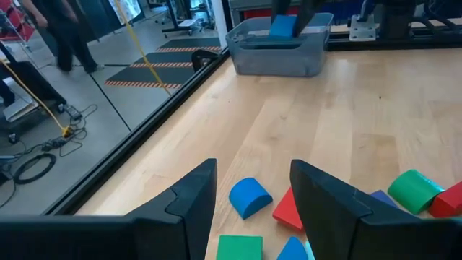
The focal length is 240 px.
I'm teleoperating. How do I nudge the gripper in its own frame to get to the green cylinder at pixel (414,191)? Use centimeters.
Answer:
Go 15.6 cm to the right, 6.8 cm down and 8.6 cm forward.
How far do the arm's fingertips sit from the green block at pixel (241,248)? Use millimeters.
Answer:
That's about 117 mm.
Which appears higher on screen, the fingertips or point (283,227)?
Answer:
In the camera image, the fingertips appear higher than point (283,227).
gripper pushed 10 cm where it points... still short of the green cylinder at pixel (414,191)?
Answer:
No.
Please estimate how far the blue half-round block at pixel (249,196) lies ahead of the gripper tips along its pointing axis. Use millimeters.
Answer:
105 mm ahead.
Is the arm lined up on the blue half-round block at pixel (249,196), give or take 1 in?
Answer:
No.
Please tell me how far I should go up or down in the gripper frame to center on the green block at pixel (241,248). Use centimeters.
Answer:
The TCP, moving up or down in the end effector's frame to center on the green block at pixel (241,248), needs to go 10.3 cm down.
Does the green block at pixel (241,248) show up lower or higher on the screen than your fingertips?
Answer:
The green block at pixel (241,248) is lower in the photo.
